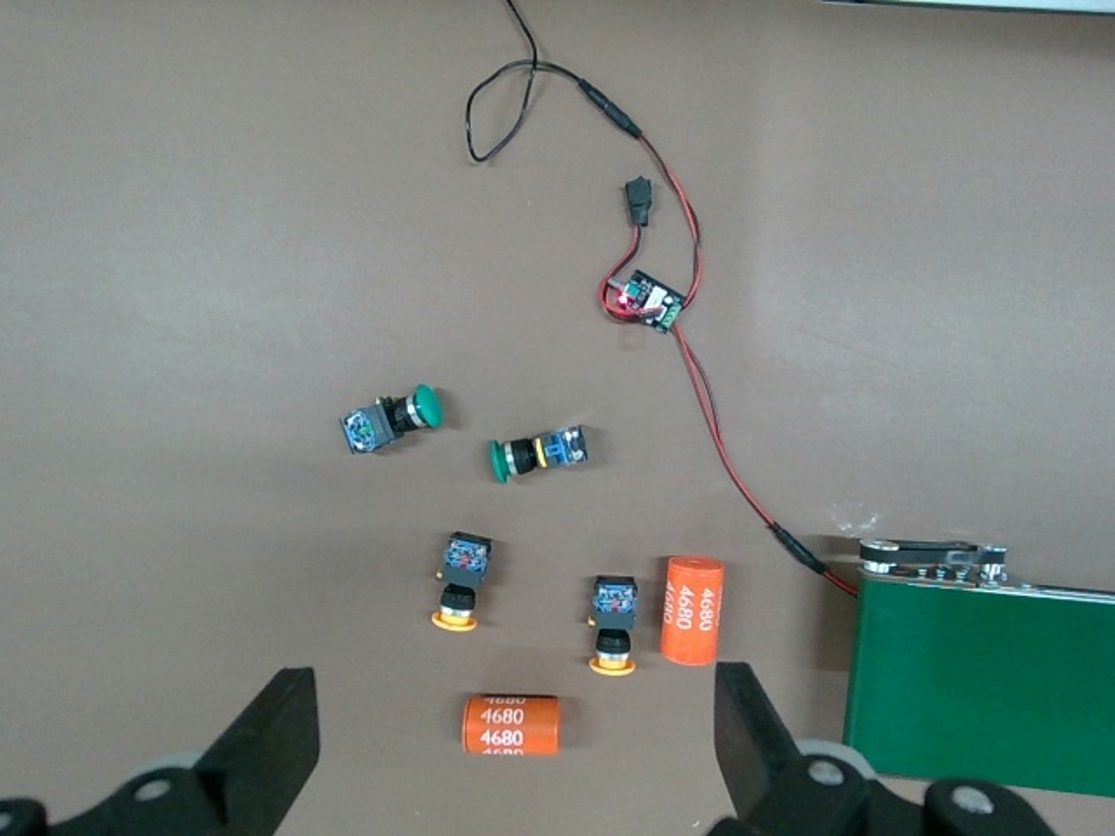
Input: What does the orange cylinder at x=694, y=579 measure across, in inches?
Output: 1.7
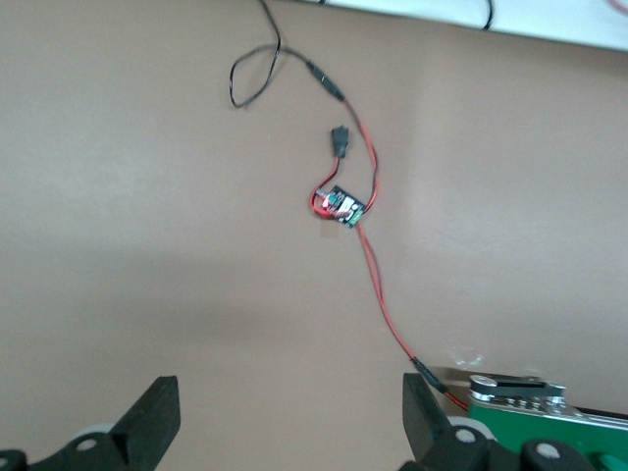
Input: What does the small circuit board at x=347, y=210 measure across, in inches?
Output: 1.4
